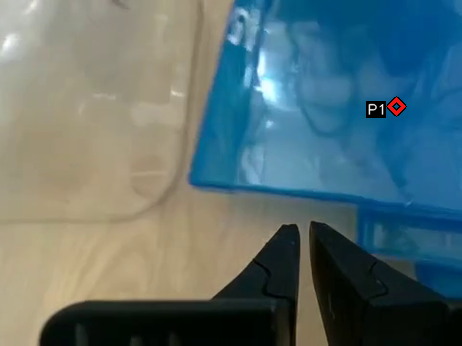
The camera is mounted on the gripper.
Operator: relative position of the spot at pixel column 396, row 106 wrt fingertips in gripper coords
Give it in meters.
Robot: 0.045 m right, 0.038 m up and 0.044 m forward
